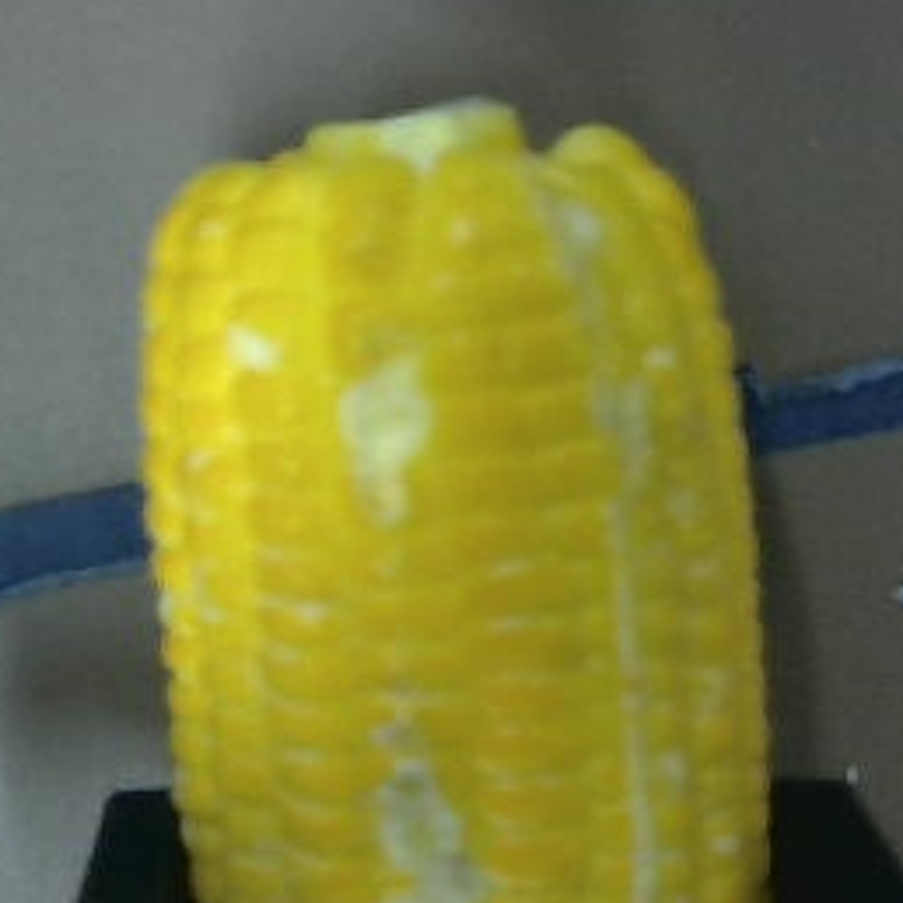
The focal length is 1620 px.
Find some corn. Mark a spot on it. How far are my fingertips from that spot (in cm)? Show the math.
Where the fingertips would meet: at (475, 875), depth: about 16.0 cm
Corn: at (453, 498), depth: about 12.2 cm
Ahead = object depth - fingertip depth = 12.2 - 16.0 = -3.8 cm
Right of the fingertips: about -0.5 cm
Down from the fingertips: about -4.2 cm
Total distance = sqrt(ahead^2 + right^2 + down^2) = sqrt((-3.8)^2 + (-0.5)^2 + (-4.2)^2) = 5.7 cm
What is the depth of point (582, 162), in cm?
13.6
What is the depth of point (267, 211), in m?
0.13
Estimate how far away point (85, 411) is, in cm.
18.2
